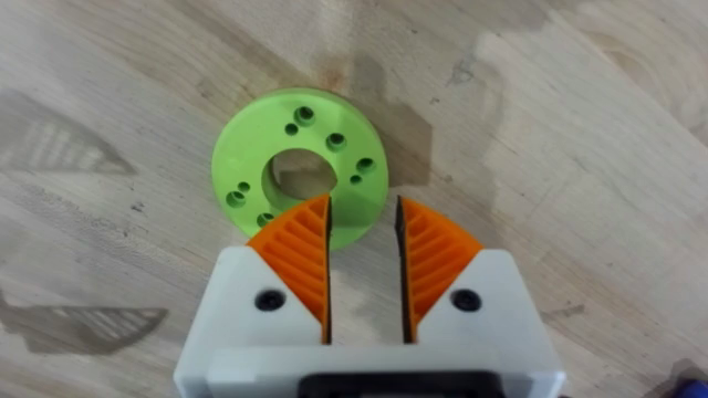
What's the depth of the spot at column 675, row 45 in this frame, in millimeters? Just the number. 189
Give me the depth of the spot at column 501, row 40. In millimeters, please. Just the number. 187
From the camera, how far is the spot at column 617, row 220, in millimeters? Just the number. 232
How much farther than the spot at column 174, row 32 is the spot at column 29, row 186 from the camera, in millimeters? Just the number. 36
